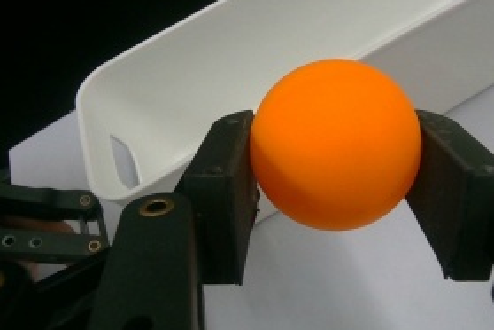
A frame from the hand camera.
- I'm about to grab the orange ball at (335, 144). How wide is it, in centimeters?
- 4 centimeters
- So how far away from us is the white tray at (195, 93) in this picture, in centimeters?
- 27 centimeters
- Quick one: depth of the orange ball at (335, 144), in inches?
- 3 inches
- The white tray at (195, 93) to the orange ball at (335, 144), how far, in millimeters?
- 201 millimeters
